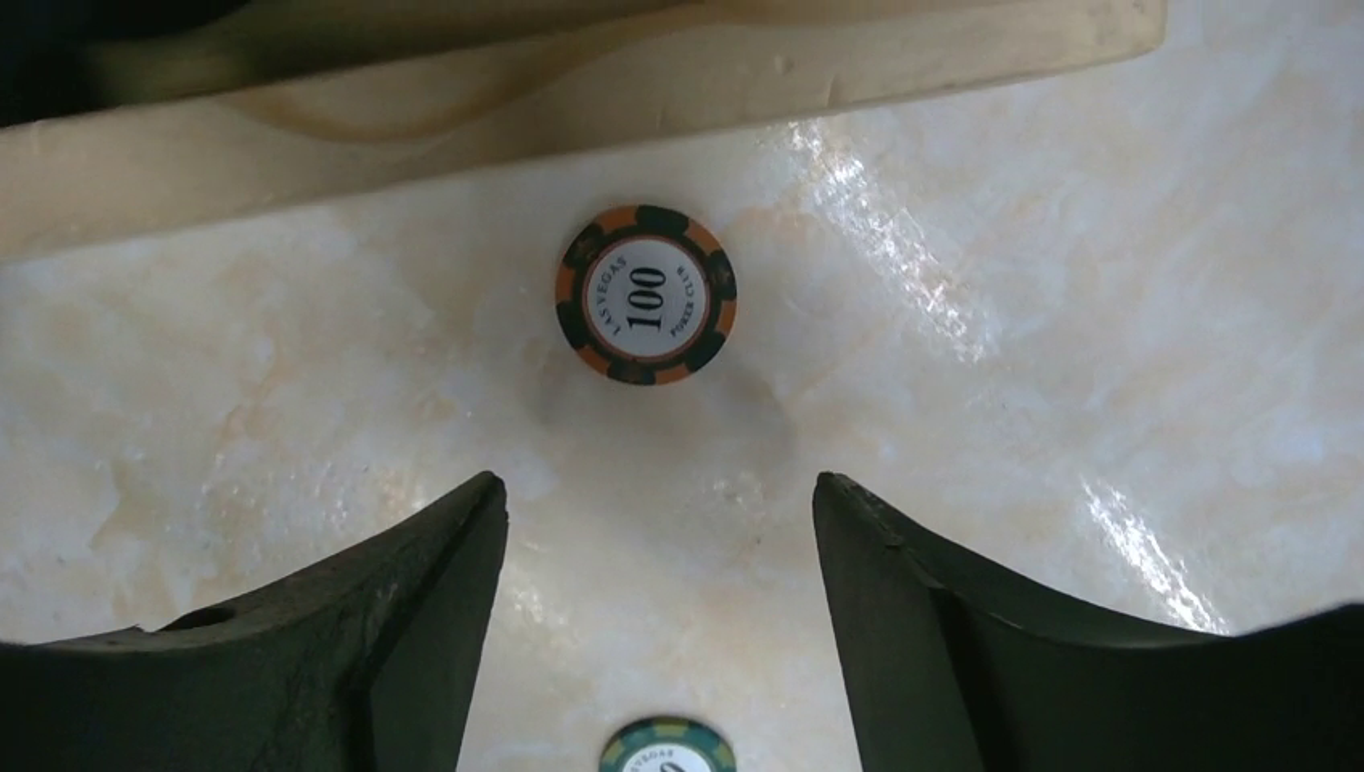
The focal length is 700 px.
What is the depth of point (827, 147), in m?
0.145
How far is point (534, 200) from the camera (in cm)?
14.8
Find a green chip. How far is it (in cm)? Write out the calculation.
Location: (660, 743)
Endpoints: (608, 744), (727, 744)
Size in pixels = 727 - 608 = 119 px
Actual size ≈ 3.4 cm
Depth = focal length · actual size / size in pixels = 700 · 3.4 / 119 = 20.0 cm
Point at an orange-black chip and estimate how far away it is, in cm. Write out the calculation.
Location: (645, 293)
Endpoints: (645, 206), (645, 385)
Size in pixels = 385 - 206 = 179 px
Actual size ≈ 4.0 cm
Depth = focal length · actual size / size in pixels = 700 · 4.0 / 179 = 15.6 cm
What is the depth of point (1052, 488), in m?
0.172
